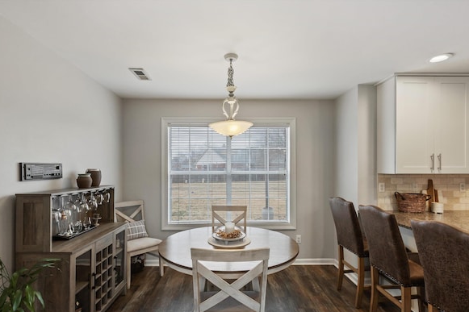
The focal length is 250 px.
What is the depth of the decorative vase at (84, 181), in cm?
242.0
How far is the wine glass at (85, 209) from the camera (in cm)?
261.9
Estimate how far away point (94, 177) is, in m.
2.660
